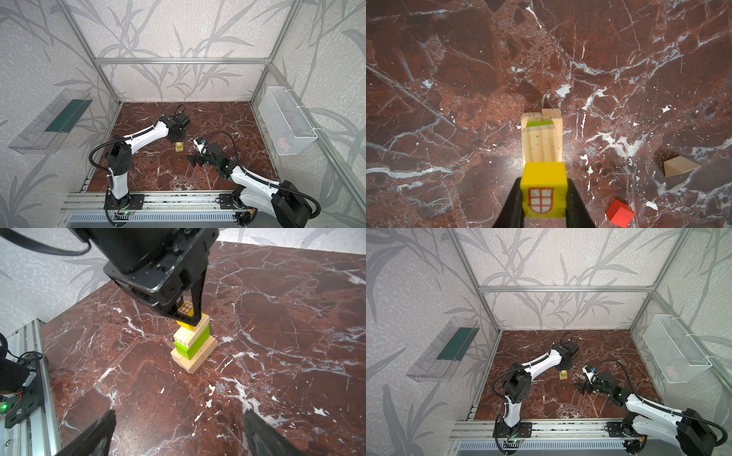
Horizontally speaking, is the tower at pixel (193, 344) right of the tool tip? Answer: Yes
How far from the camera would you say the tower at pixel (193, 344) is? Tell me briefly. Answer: The depth is 20.7 centimetres.
